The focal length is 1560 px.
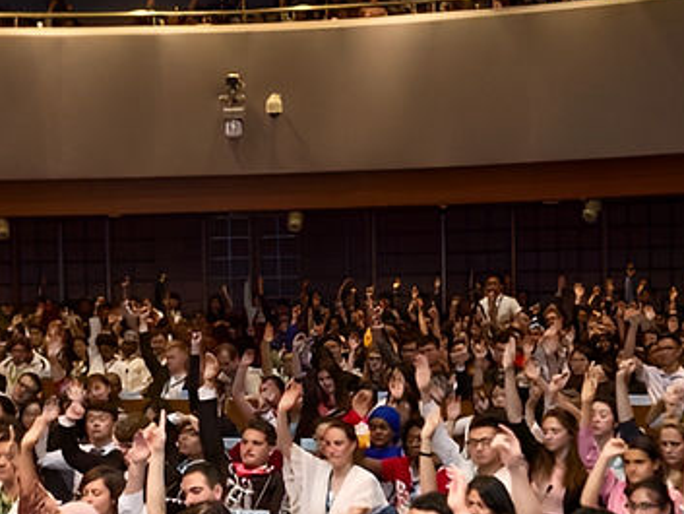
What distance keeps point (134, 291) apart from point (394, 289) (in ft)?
9.40

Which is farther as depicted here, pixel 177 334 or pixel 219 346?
pixel 177 334

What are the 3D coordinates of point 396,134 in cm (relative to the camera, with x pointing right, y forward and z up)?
(50, 1538, 117)

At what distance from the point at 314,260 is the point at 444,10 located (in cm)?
324

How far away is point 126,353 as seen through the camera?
11.5 metres

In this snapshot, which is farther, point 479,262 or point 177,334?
point 479,262

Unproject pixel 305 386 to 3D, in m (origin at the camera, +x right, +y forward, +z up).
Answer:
(-0.20, 8.52, -0.71)

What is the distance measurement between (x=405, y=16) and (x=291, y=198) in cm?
207

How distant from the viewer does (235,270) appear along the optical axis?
684 inches

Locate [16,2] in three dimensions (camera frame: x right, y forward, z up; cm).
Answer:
(-348, 1664, 272)

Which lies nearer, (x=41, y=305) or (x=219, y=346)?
(x=219, y=346)

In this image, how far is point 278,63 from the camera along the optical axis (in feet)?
51.0

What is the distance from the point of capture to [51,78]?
50.6ft

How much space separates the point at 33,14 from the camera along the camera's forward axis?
15.6 metres

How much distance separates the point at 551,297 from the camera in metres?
16.9

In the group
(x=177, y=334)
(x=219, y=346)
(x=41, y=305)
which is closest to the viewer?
(x=219, y=346)

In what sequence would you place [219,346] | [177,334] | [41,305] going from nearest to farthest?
[219,346]
[177,334]
[41,305]

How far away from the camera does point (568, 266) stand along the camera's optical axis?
16.9 metres

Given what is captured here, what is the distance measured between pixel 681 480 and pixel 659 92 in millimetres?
9138

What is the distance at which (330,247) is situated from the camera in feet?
56.8

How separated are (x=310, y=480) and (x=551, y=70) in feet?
30.0

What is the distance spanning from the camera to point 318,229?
56.8ft

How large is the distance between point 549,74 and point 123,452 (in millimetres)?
9476
